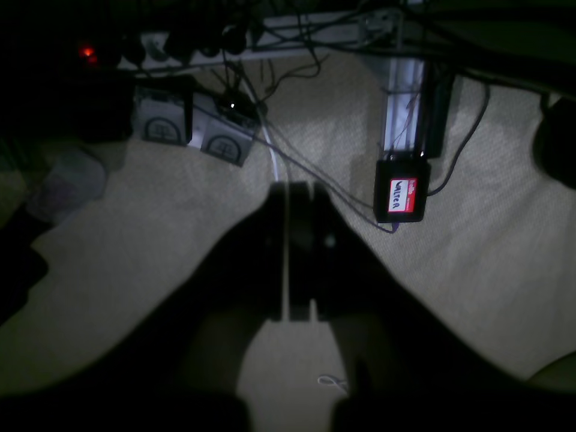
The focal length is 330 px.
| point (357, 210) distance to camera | 696 millimetres. |
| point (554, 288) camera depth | 757 millimetres. |
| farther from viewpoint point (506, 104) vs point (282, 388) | Point (282, 388). |
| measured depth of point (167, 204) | 648 millimetres. |
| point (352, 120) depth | 599 millimetres. |
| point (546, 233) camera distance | 686 millimetres. |
